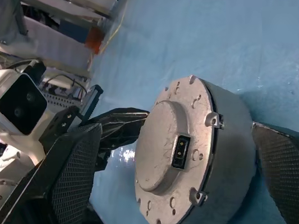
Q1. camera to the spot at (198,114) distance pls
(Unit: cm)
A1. Around 12.3 cm.

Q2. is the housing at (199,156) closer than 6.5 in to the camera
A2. Yes.

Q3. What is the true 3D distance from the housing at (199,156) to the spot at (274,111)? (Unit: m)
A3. Close to 0.062 m.

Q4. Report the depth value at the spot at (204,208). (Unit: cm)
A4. Around 11.2 cm.

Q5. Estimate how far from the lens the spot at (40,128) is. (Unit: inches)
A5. Close to 8.1 in.

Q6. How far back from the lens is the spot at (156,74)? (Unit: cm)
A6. I'd say 33.2 cm.

